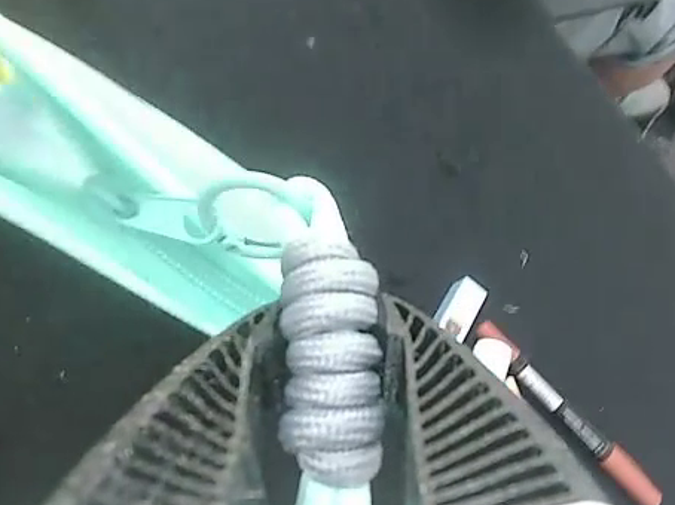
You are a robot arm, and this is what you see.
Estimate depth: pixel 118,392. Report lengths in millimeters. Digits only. 290
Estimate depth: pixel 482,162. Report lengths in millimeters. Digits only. 408
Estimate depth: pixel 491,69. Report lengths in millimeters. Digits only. 439
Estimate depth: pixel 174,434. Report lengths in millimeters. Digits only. 93
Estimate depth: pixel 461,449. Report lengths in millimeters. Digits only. 90
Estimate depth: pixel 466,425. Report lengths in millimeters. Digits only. 96
